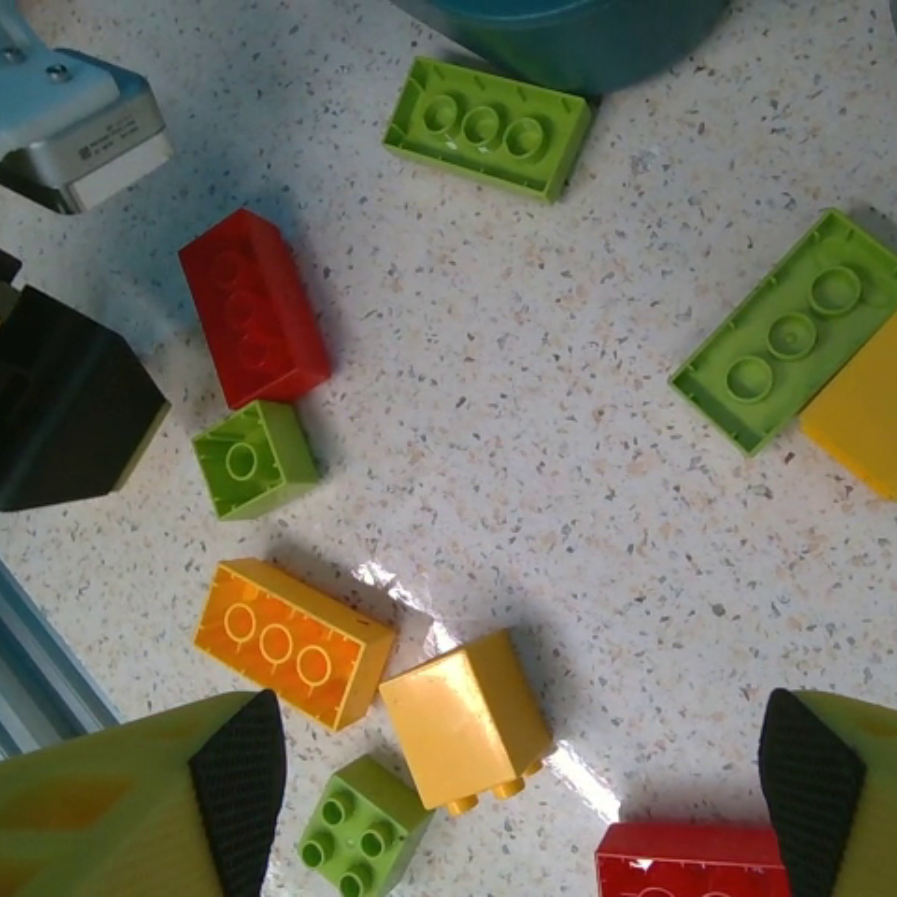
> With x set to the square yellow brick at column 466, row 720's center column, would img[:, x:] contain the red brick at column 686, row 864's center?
Yes
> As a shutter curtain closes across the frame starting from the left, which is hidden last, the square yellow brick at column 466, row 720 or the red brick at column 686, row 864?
The red brick
